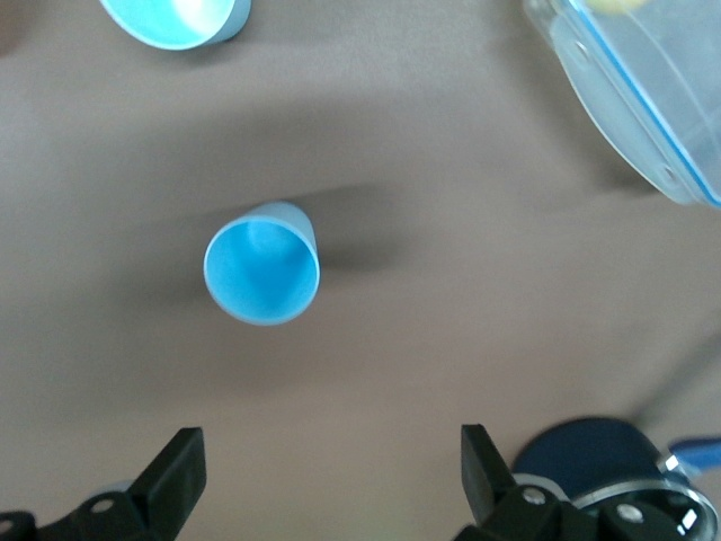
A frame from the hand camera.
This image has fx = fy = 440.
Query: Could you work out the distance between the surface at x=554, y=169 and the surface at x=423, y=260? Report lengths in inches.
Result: 5.1
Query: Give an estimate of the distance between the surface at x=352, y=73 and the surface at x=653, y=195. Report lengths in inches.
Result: 10.4
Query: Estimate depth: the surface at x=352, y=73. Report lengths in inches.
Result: 12.5
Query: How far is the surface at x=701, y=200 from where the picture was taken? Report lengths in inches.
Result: 11.6
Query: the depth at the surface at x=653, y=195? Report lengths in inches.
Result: 14.1
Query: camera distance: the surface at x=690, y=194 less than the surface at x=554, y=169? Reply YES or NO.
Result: YES.
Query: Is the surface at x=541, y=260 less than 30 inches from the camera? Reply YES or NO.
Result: YES.
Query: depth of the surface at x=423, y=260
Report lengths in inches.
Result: 14.9
